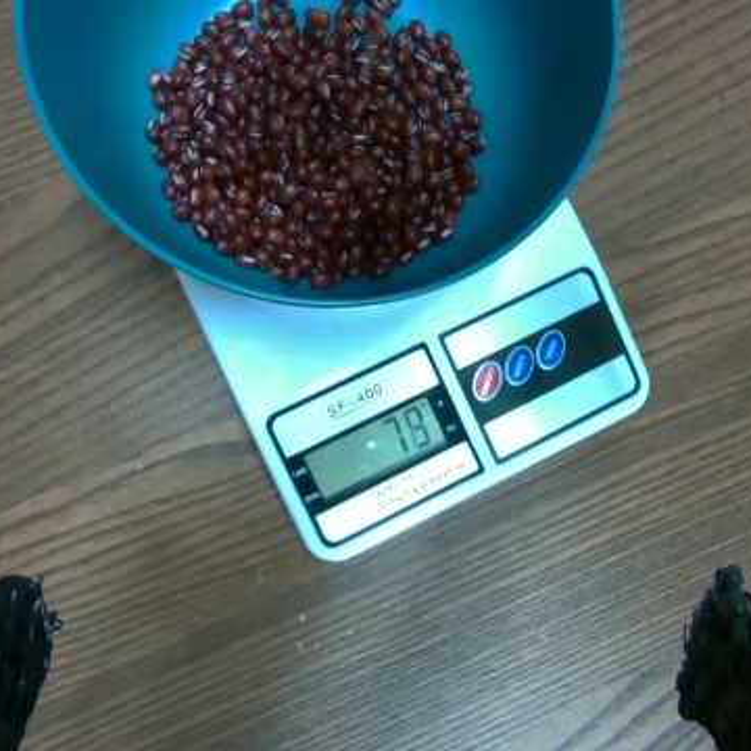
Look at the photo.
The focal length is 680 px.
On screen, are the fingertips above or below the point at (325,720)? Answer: The fingertips appear above the point at (325,720) in the image.
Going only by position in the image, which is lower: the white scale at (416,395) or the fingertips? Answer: The fingertips are lower in the image.
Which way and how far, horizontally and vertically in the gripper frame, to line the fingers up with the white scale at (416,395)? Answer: The sideways and vertical offset from the gripper's axis to the white scale at (416,395) is 14 mm to the right and 48 mm down.
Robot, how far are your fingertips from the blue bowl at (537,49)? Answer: The fingertips are 207 mm from the blue bowl at (537,49).
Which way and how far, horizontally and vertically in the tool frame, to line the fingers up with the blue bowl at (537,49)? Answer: To center the blue bowl at (537,49) on the tool axis, the gripper moves 54 mm to the right and 72 mm up.
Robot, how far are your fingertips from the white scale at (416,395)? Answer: The fingertips are 168 mm from the white scale at (416,395).
